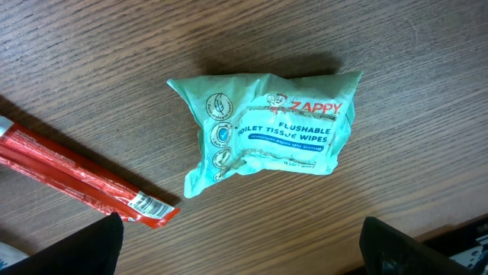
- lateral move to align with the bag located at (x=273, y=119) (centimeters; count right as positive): +1.8
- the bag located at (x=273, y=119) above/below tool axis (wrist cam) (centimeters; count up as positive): +1.9
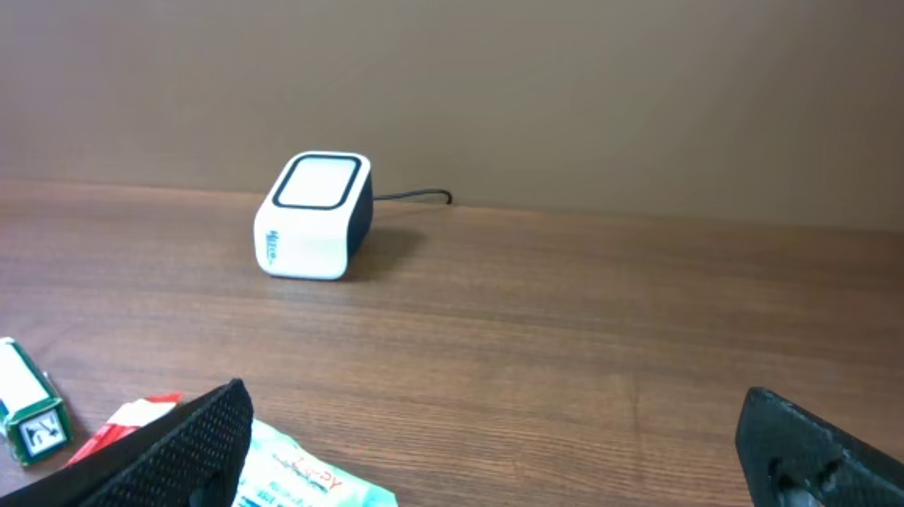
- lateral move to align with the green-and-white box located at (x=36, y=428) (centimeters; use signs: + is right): -26.3
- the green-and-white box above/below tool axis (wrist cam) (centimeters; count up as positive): -15.5
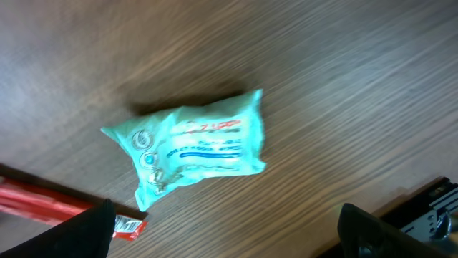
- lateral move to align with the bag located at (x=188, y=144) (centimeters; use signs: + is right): -3.1
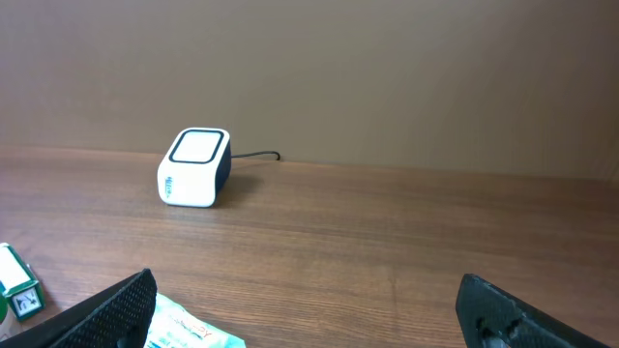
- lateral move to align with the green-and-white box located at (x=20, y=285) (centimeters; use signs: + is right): -26.1
